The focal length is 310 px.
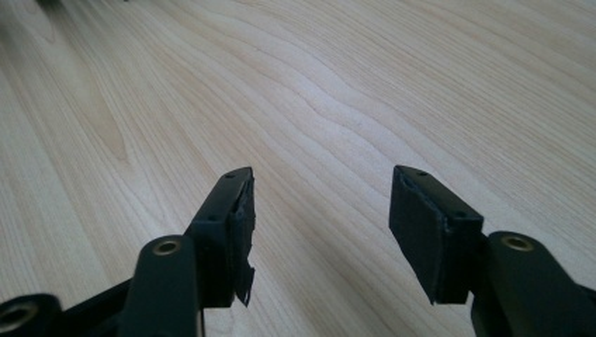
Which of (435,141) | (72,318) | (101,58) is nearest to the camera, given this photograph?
(72,318)

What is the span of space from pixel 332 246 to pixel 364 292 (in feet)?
0.084

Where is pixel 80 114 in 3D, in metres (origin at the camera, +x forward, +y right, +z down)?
(0.208, -0.148, -0.037)

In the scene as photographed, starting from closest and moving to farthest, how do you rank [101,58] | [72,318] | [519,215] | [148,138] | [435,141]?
[72,318] < [519,215] < [435,141] < [148,138] < [101,58]

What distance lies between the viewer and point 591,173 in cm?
15.0

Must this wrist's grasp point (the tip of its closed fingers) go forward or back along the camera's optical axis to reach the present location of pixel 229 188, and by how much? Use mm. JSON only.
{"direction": "back", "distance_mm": 25}

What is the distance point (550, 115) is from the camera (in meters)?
0.165

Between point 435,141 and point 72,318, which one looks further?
point 435,141

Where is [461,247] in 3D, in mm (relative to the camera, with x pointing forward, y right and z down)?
(70, 38, 18)

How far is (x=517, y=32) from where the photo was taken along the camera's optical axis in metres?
0.190

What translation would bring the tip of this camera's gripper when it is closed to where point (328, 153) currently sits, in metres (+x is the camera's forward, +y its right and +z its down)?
(0.060, 0.008, -0.015)

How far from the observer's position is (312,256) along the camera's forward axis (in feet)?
0.492

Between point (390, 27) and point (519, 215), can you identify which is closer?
point (519, 215)

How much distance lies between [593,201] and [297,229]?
143 millimetres

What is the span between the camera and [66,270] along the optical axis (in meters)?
0.163

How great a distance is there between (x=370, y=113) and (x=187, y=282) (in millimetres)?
148

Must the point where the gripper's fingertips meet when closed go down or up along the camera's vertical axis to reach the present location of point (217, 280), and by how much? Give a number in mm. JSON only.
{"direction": "down", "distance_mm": 20}

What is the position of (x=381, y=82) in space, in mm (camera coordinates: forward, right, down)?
(188, 52, -53)

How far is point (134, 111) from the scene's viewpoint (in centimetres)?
20.3

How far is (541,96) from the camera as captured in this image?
0.171m

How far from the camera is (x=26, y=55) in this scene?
0.241 metres

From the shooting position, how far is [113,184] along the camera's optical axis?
0.181 metres

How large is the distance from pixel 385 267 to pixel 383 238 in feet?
0.046

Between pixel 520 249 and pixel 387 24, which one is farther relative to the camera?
pixel 387 24

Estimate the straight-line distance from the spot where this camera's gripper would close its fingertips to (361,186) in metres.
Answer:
0.056

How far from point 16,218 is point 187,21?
173 mm

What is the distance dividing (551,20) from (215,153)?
22.5 cm
